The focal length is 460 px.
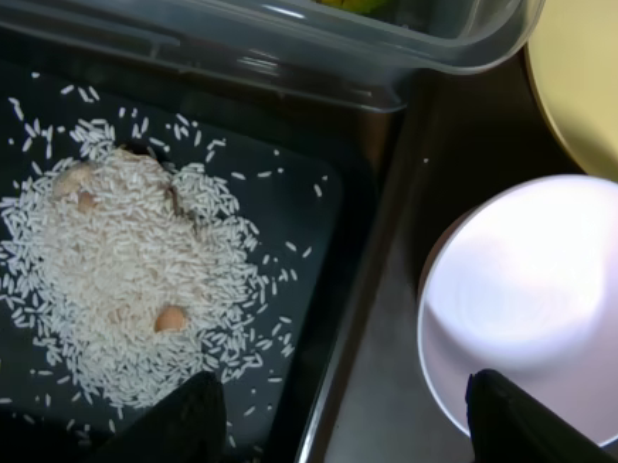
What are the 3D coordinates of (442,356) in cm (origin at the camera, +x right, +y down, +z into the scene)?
(6.5, 6.0, 21.7)

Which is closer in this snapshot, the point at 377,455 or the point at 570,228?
the point at 570,228

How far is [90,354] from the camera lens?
0.731 ft

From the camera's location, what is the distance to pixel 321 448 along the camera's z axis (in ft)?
0.764

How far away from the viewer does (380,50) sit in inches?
4.58

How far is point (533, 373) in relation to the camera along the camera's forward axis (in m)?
0.228

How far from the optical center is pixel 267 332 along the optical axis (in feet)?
0.737

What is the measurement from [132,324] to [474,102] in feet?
0.625

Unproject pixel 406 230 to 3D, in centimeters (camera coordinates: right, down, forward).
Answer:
(4.7, -0.1, 22.0)

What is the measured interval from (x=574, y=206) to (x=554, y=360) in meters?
0.085

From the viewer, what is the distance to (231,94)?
0.209m

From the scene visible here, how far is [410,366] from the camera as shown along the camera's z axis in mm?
229

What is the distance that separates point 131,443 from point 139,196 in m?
0.156

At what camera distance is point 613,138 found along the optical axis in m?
0.214

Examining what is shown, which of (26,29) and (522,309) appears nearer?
(26,29)

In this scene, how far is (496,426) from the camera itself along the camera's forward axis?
7.8cm

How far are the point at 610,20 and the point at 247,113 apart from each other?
0.580 feet

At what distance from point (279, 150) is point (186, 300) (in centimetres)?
8.1

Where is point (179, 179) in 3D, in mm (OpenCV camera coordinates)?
(-58, -24, 213)

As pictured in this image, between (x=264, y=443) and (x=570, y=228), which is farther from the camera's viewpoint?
(x=264, y=443)

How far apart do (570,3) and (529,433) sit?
214mm
